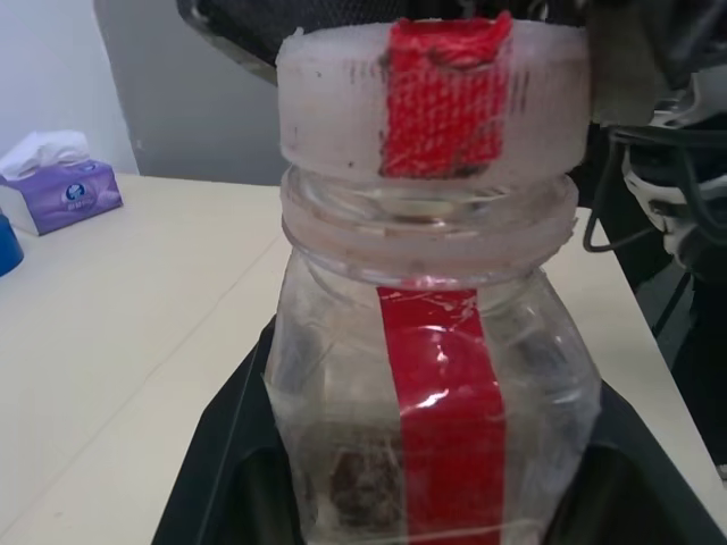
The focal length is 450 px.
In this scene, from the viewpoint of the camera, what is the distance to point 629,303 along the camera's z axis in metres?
0.40

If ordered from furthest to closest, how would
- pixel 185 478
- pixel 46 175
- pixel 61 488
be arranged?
pixel 46 175 > pixel 61 488 > pixel 185 478

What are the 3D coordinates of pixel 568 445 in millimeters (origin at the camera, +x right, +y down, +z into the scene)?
(28, 23, 61)

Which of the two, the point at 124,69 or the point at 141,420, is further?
the point at 124,69

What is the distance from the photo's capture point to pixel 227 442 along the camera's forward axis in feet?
0.20

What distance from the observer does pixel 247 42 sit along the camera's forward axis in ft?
0.21

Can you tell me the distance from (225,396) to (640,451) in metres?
0.06

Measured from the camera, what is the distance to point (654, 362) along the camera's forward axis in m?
0.34

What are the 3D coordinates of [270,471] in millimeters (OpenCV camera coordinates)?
(-13, 27, 61)

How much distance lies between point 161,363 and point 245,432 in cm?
32.9

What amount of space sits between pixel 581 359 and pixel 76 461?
0.32m

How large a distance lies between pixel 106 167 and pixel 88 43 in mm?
273

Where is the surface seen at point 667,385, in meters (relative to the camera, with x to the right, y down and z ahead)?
(0.219, 0.080, 0.321)

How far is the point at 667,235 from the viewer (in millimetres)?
239

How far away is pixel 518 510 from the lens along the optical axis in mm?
61

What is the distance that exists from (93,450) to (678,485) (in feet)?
1.06

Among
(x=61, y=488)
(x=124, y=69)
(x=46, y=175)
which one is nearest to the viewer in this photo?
(x=61, y=488)

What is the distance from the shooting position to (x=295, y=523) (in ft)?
0.21

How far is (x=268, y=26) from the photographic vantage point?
6.3 centimetres

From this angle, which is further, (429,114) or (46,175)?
(46,175)

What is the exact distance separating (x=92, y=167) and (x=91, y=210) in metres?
0.06

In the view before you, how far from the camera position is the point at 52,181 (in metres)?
0.55
